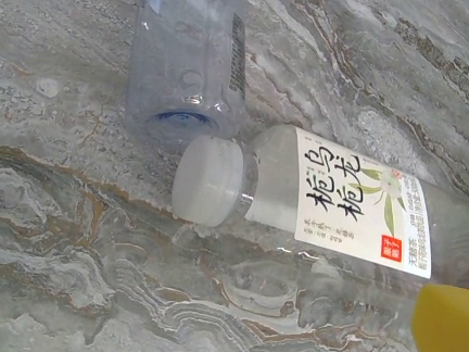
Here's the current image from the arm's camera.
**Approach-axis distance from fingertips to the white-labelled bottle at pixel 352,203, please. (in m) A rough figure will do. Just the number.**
0.10

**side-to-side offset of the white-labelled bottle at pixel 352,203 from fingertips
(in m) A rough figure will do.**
0.07 right

